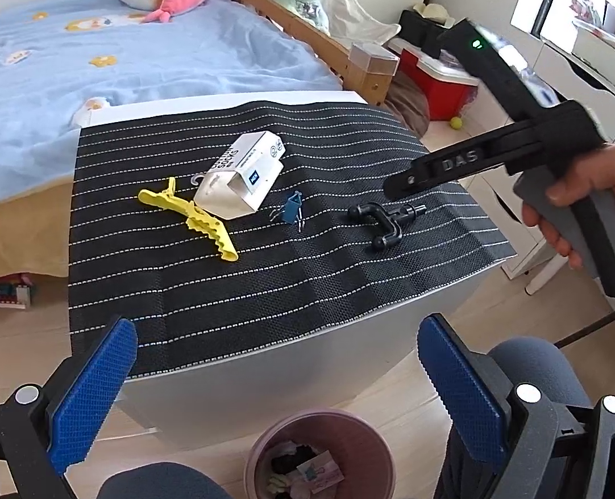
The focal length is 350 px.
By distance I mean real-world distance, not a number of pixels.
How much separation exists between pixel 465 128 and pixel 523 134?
172.6cm

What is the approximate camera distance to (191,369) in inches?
8.06

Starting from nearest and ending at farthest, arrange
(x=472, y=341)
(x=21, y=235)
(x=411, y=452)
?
1. (x=21, y=235)
2. (x=411, y=452)
3. (x=472, y=341)

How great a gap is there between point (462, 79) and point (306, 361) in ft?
5.282

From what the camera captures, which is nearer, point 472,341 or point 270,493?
point 270,493

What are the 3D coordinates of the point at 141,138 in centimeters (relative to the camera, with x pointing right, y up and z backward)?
(-17.7, 11.8, -33.2)

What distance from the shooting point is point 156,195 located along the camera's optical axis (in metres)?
0.269

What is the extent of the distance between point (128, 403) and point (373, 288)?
0.691 feet

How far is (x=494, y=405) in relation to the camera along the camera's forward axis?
6.8 cm

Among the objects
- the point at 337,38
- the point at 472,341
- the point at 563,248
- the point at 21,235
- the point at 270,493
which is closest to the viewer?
the point at 563,248

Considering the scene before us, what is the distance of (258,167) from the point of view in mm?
264

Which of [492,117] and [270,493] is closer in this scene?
[270,493]

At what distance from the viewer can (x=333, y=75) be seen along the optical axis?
0.587m

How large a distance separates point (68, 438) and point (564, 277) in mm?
1516

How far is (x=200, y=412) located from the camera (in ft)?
1.038

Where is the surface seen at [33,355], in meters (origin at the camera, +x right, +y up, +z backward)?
(-0.584, -0.246, -0.561)

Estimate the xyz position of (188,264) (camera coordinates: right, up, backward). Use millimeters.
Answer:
(-87, -12, -249)

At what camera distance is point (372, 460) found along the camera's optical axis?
46.9cm

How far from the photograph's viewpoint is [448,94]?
1.469 m

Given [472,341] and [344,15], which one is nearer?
[472,341]

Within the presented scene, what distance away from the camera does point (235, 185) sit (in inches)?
9.98

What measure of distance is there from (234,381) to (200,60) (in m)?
0.654

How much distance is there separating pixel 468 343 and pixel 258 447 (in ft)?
2.147
